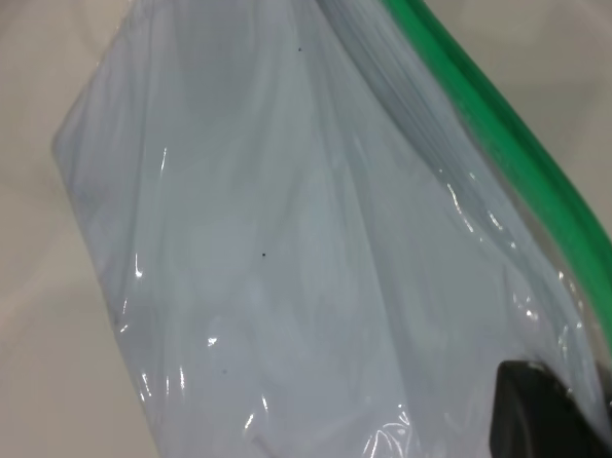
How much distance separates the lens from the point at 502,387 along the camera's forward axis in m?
0.115

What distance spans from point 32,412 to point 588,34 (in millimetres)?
309

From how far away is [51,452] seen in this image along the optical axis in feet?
1.002

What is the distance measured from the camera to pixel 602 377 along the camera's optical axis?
11.7 cm

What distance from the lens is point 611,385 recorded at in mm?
113

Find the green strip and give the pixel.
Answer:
[495, 120]

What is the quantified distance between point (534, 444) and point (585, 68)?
18.4 cm

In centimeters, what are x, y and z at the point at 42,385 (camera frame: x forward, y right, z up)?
(32.3, -13.5, -8.1)

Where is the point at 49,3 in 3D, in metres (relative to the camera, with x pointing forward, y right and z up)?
(0.419, -0.169, 0.149)

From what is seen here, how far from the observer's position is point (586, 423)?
12.1 centimetres

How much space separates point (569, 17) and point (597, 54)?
0.020 metres

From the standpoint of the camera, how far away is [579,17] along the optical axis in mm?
242

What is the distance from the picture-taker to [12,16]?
433mm

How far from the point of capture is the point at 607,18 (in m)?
0.237
